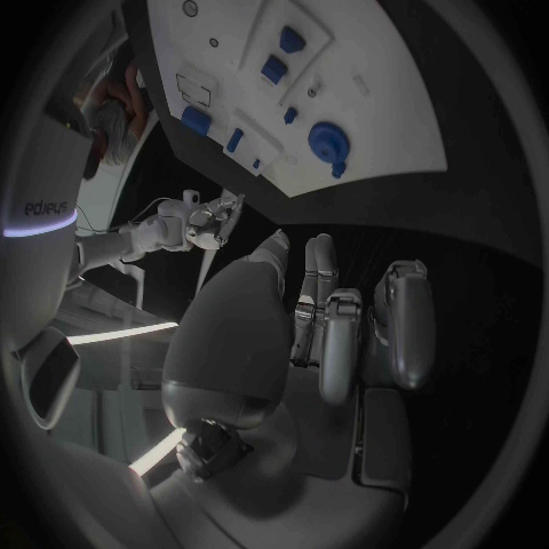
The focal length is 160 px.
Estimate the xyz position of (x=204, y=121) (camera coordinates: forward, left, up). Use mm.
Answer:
(228, 143, 242)

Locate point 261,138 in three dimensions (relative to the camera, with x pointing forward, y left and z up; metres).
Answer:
(0.219, 0.026, 0.181)

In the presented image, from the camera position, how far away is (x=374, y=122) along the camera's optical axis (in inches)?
4.69

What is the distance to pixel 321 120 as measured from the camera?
0.156 m

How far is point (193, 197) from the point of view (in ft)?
1.090

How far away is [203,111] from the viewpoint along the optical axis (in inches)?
8.53

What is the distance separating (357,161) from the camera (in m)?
0.183

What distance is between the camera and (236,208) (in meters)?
0.309

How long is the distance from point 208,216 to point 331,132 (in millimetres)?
267

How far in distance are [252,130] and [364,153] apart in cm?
17.6

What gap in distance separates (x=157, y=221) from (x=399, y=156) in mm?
459

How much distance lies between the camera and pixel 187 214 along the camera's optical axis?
320 mm

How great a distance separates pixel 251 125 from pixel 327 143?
0.431ft

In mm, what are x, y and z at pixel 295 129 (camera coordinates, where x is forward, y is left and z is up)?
(190, -28, 172)

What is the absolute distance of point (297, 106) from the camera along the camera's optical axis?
0.501ft

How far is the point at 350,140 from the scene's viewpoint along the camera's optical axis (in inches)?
6.26

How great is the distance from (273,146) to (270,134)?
0.019 m
